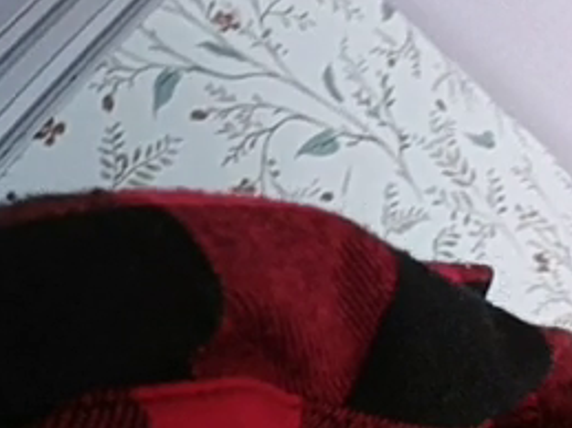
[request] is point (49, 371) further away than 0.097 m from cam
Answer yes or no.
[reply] No.
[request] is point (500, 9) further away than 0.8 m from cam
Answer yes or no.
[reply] No.
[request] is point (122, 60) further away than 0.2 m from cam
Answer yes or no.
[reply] Yes.
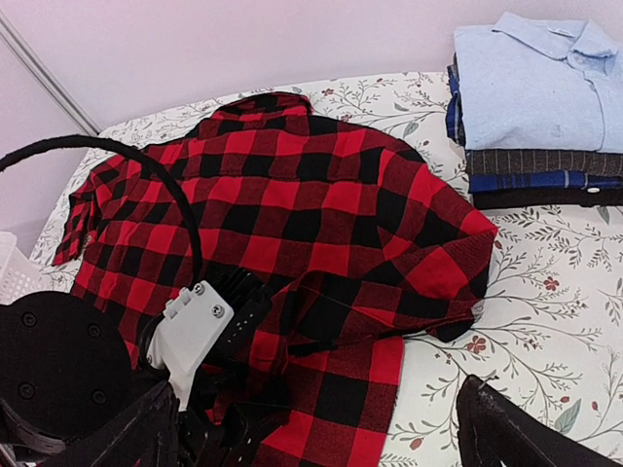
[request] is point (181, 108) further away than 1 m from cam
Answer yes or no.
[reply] No.
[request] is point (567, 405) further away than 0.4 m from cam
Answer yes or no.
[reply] No.
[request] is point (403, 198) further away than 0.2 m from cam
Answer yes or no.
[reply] Yes.
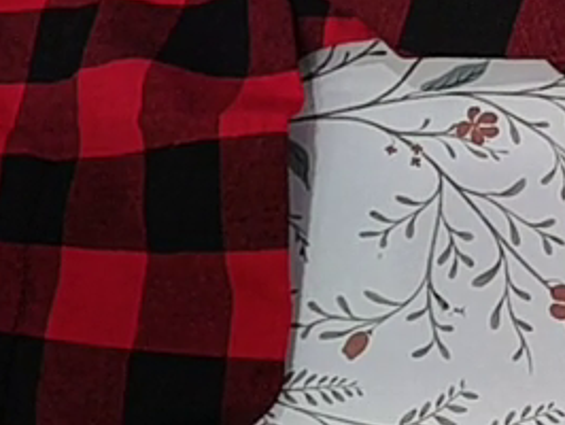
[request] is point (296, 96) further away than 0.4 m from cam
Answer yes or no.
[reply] No.
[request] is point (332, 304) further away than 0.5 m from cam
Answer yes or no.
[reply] No.
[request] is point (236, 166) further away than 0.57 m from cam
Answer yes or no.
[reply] No.
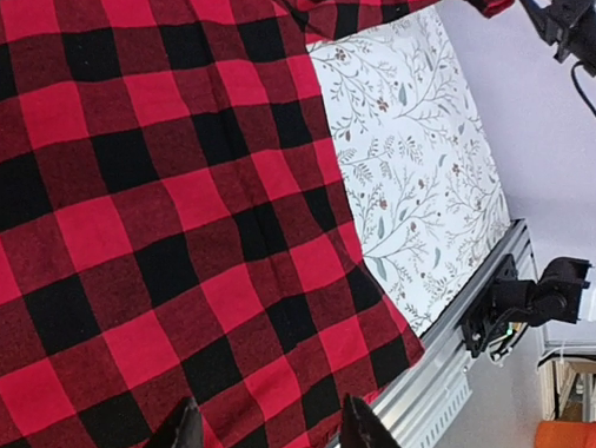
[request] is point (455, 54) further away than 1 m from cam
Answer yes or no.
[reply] No.
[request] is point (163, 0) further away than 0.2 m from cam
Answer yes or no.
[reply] Yes.
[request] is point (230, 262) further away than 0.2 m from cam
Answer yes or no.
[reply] Yes.
